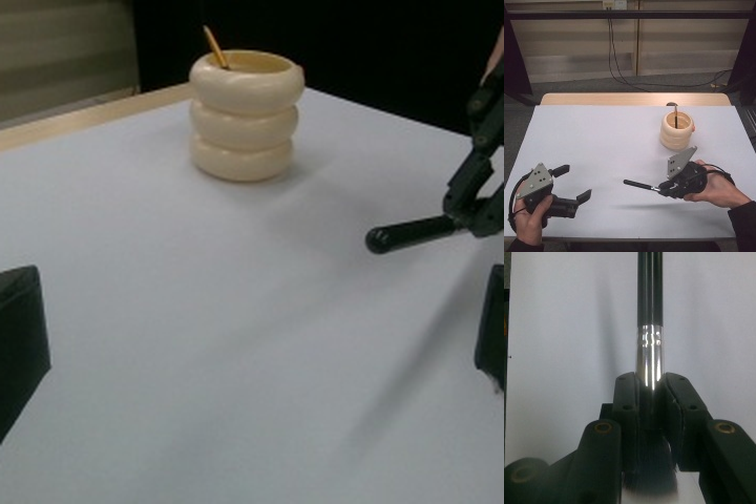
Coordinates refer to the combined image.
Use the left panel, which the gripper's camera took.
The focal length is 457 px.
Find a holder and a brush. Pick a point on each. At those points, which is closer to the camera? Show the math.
Holder: pixel (246, 116), depth: about 39.1 cm
Brush: pixel (408, 234), depth: about 20.3 cm
Depths: 20.3 < 39.1
Answer: brush
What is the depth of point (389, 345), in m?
0.277
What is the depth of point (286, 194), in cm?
41.9
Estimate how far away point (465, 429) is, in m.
0.234
